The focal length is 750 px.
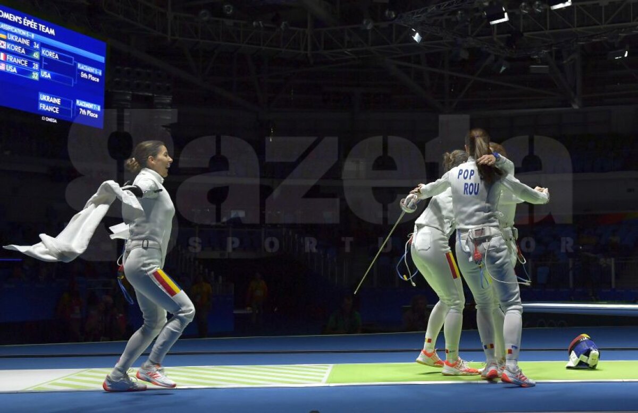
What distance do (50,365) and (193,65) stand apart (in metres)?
12.2

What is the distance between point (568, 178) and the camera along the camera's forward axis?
19453mm

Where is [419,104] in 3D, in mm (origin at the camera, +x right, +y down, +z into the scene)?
(3073, -3122, 22969)

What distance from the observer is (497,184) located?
17.9 feet

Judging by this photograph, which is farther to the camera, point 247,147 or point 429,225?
point 247,147

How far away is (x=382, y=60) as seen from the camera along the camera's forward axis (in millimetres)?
17734

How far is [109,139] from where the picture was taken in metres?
17.3

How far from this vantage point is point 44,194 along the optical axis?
1736 centimetres

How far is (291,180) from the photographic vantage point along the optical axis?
64.4ft

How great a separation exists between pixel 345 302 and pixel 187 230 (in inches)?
223

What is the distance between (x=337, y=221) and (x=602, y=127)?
321 inches

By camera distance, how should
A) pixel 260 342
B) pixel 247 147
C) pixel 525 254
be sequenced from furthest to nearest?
pixel 247 147
pixel 525 254
pixel 260 342

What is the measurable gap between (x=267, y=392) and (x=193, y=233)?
11.6m

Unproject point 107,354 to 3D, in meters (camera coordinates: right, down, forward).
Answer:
(-2.32, 1.63, 8.21)

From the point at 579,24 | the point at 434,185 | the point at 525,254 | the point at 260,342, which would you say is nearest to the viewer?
the point at 434,185

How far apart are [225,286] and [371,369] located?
730cm

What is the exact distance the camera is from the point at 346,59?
704 inches

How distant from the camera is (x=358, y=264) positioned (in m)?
17.4

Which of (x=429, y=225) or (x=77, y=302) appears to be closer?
(x=429, y=225)

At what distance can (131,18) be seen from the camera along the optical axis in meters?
14.5

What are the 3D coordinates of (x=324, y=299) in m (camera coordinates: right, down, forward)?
(0.12, 1.93, 15.55)

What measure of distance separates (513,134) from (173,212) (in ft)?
59.4

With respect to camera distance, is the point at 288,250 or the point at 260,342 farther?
the point at 288,250
